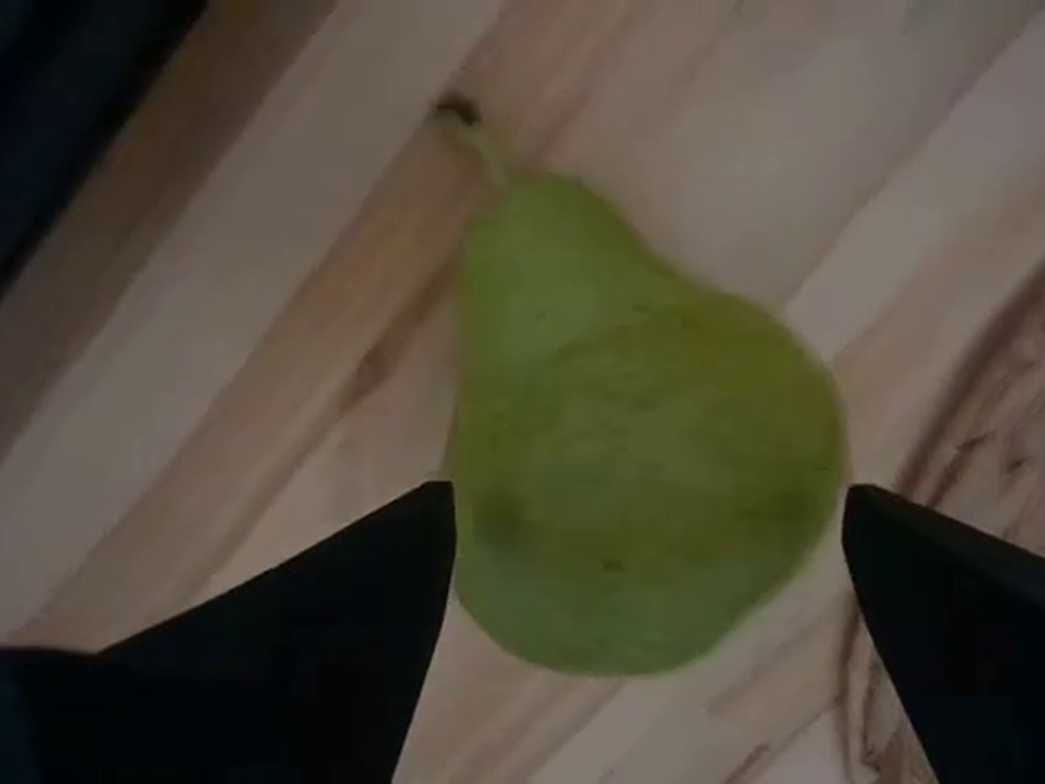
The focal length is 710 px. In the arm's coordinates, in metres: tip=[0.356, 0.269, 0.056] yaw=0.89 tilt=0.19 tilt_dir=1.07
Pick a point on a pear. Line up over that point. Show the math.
Pear: pixel (638, 438)
Spot straight below the gripper: (664, 521)
Error right in the image ≈ -0.004 m
Error up in the image ≈ 0.013 m
Image right, in the arm's axes = (cos(yaw), sin(yaw)) = (cos(0.89), sin(0.89)) = (0.629, 0.777)
Image up, in the arm's axes = (-sin(yaw), cos(yaw)) = (-0.777, 0.629)
Move = error right * image right + error up * image up = -0.004 * (0.629, 0.777) + 0.013 * (-0.777, 0.629) = (-0.013, 0.005) m
New position = tip + move = (0.356, 0.269) + (-0.013, 0.005) = (0.343, 0.274) m
Length of the move = sqrt((-0.013)^2 + 0.005^2) = 0.014 m
Lined up before the move (within 0.02 m)? 0.014 < 0.02, so yes
